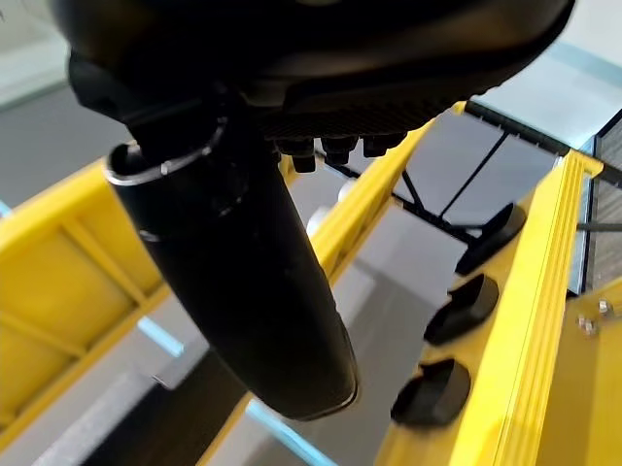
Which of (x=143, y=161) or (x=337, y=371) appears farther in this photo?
(x=337, y=371)

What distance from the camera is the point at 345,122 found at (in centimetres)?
6.9

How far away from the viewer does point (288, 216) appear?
67mm

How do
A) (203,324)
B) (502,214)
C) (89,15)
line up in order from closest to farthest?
(89,15), (203,324), (502,214)

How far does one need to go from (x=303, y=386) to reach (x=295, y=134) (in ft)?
0.245

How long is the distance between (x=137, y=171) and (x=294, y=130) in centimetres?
3.6

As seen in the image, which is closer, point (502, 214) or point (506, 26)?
point (506, 26)

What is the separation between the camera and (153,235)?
0.191 feet

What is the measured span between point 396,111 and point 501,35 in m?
0.022

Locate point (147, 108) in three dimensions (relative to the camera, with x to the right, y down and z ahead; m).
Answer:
(-0.028, -0.023, 0.050)

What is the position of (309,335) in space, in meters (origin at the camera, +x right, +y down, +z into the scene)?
(0.000, 0.026, 0.081)

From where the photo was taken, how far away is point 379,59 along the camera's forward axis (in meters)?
0.048

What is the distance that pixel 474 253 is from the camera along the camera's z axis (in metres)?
0.787

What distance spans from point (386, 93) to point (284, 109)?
21 mm

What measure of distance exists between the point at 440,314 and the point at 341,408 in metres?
0.702

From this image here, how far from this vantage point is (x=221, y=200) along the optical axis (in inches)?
2.18

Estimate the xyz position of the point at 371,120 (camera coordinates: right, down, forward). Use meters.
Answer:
(0.014, -0.028, 0.068)

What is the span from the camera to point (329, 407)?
0.325ft

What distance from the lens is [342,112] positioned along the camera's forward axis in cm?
6.2

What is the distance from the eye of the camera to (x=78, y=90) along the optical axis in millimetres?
49

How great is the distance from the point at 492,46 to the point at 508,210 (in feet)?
2.804

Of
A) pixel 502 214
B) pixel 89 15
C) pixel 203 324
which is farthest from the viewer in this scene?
pixel 502 214

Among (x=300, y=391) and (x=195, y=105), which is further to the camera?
(x=300, y=391)
